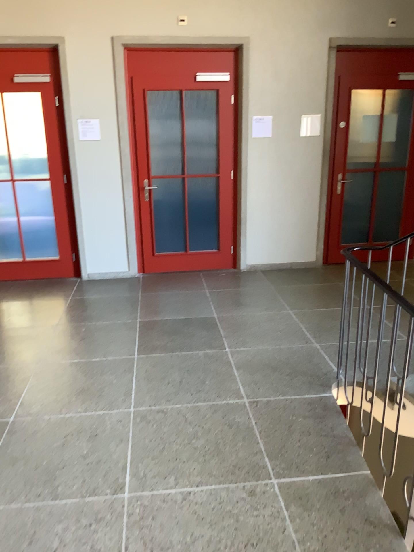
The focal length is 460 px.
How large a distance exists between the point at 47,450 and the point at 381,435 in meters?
1.66

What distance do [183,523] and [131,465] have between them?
1.48 feet

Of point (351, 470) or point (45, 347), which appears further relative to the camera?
point (45, 347)

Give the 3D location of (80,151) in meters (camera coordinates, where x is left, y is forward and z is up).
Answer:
(1.32, 4.78, 1.24)

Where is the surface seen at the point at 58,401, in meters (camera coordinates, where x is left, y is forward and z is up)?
(0.91, 2.82, -0.81)

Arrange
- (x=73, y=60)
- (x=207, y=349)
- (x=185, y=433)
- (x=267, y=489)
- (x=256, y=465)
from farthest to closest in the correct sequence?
(x=73, y=60)
(x=207, y=349)
(x=185, y=433)
(x=256, y=465)
(x=267, y=489)

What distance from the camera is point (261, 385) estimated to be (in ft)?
9.71

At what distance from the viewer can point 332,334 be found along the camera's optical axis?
3.67 meters

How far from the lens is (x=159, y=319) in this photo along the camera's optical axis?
4031mm

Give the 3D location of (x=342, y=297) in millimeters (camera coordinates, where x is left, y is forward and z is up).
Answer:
(-785, 2627, -159)

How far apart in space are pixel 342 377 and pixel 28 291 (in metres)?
3.40

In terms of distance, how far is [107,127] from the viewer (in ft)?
15.6

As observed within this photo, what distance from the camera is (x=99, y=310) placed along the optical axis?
423cm

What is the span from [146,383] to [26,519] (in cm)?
116

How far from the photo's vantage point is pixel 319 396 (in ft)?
9.31

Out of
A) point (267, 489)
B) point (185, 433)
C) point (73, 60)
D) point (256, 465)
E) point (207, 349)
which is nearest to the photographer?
point (267, 489)

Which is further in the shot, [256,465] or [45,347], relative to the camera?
[45,347]

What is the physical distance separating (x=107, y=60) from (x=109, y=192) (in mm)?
1302

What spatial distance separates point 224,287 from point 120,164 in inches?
67.6

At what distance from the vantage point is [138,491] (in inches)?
82.5

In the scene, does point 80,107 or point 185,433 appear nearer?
point 185,433

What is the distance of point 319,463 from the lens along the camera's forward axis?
2.27 meters

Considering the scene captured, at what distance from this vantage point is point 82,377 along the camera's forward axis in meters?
3.08
